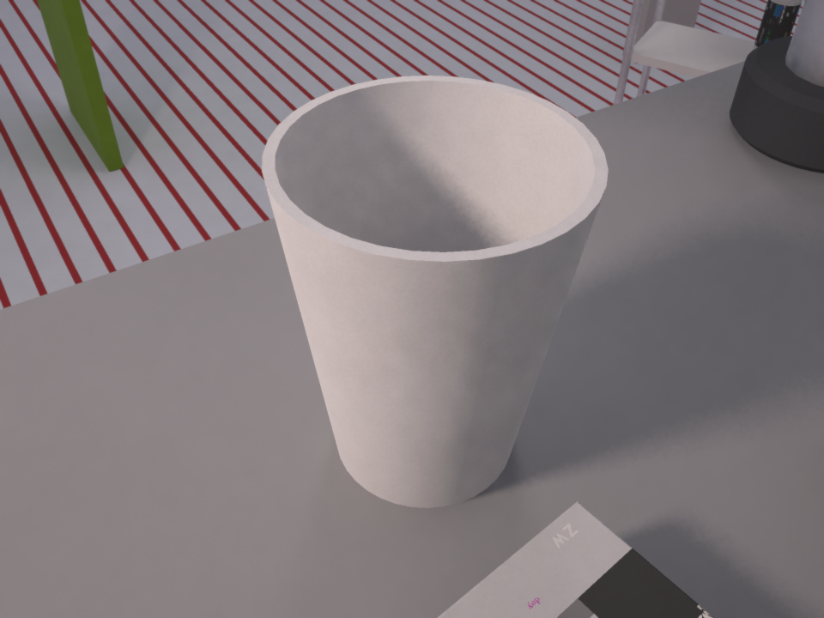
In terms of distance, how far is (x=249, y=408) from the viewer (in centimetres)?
26.6

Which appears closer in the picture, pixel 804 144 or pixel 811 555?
pixel 811 555

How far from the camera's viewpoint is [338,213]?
22.7 centimetres

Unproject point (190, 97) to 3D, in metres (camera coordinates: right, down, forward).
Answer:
(-0.510, -0.486, 1.842)

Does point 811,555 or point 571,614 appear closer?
point 571,614

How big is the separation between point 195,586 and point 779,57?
1.159 feet

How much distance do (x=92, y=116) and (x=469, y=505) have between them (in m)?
1.499

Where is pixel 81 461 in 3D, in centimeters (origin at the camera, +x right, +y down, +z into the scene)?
(-10.2, 4.7, 24.9)

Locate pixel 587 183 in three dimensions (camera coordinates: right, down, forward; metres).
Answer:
(0.042, -0.030, 0.191)

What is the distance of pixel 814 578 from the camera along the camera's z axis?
22.3cm

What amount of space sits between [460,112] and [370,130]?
0.025 m

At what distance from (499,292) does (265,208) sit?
1.398 metres

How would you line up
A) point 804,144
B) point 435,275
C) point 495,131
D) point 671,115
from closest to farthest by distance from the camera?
point 435,275 → point 495,131 → point 804,144 → point 671,115

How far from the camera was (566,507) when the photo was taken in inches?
9.41

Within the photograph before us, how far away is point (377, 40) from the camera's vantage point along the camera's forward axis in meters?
2.082

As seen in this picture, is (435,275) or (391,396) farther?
(391,396)

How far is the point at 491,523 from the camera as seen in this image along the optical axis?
23.5 centimetres

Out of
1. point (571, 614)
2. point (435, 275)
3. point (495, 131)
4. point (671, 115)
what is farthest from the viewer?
point (671, 115)

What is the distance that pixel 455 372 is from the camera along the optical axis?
0.617 feet

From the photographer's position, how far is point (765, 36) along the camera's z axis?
127.5 centimetres

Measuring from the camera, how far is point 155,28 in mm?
2118

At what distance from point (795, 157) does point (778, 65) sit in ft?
0.152

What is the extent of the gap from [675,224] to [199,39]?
196.7cm
